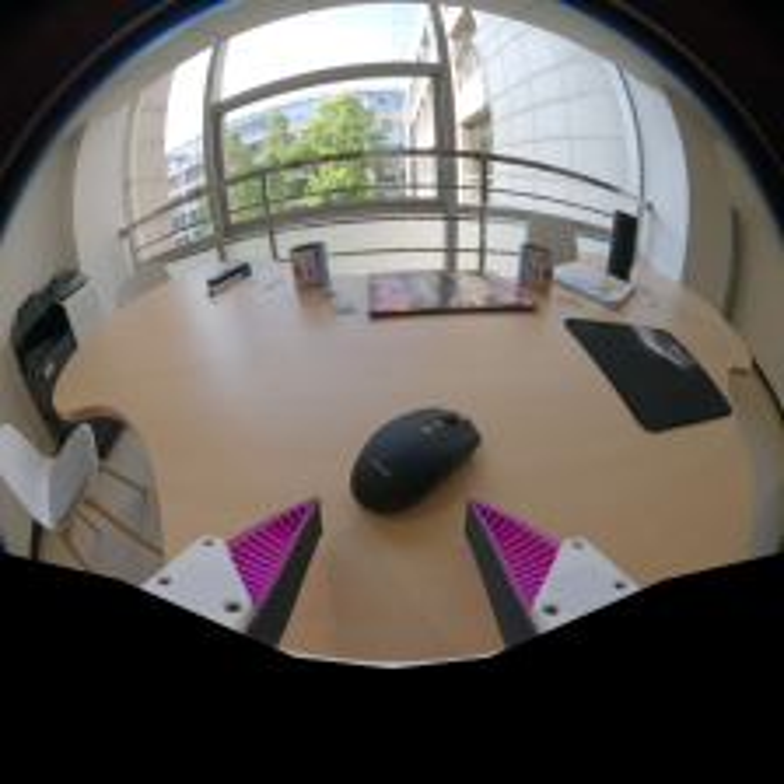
Input: Moving the black computer mouse toward the monitor: up or down, as seen in the picture?
Output: Up.
Input: From the viewpoint of the camera, is the monitor to the right or left of the black computer mouse?
Output: Right.
Input: Quick check: is the black computer mouse too wide for fingers that open to 4 inches?
Output: No.
